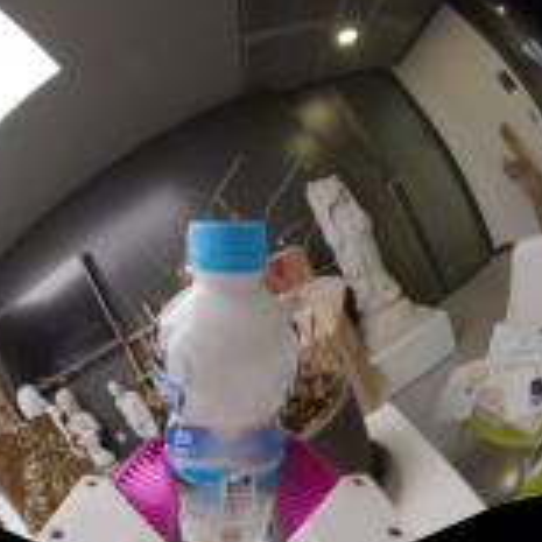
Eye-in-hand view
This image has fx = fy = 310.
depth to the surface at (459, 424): 1.251 meters
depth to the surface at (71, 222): 2.397 meters
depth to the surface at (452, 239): 2.985 meters
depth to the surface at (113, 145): 2.234 meters
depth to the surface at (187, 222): 2.489 meters
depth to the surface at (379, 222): 2.891 meters
